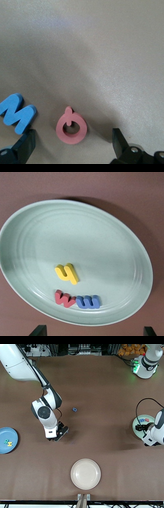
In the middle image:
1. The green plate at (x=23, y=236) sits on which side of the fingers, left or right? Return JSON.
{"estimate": "left"}
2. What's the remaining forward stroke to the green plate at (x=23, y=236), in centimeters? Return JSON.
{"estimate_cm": 4.9}
